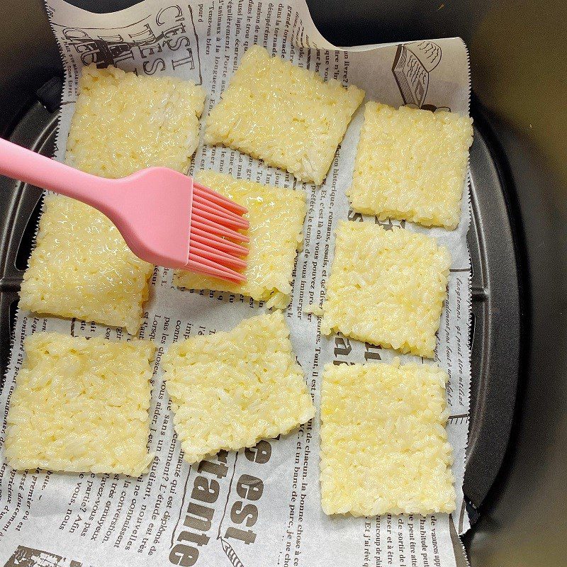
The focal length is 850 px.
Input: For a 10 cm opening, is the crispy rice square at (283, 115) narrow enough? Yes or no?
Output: yes
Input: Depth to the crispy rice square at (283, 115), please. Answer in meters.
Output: 0.334
